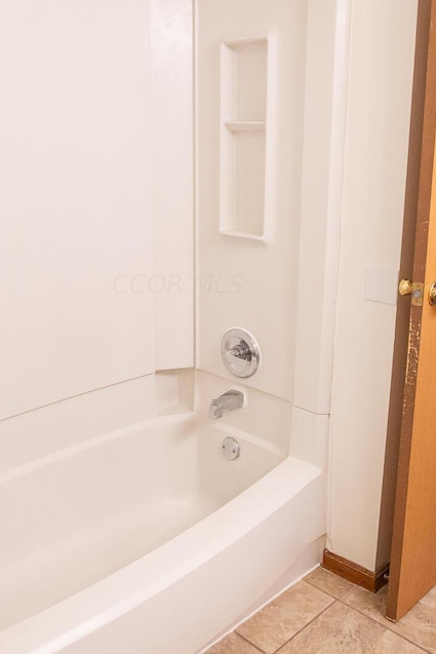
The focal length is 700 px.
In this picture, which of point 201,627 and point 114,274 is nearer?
point 201,627

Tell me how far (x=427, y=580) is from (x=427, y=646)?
0.22m

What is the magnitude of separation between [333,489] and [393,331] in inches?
22.9

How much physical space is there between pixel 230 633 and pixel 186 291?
1109mm

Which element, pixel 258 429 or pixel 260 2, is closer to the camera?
pixel 260 2

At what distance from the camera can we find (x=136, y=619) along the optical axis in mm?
1647

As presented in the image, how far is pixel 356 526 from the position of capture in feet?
7.43

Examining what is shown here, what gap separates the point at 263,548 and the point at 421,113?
1280 mm

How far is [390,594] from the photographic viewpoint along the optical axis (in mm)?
2130

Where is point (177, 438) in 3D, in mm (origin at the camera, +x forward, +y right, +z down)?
(2596, -150, 410)

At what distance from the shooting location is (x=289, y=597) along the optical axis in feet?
7.36

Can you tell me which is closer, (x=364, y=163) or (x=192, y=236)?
(x=364, y=163)

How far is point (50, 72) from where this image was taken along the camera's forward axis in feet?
6.57

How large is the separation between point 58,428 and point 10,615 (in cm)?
57

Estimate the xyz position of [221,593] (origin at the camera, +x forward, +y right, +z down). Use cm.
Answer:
(189, 1, 70)

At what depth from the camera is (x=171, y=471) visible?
2.61 meters

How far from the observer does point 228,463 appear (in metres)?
2.52

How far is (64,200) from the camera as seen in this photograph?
6.98 ft

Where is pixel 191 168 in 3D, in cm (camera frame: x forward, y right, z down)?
(240, -9, -55)

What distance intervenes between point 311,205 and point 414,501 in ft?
2.96

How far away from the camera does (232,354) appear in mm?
2411
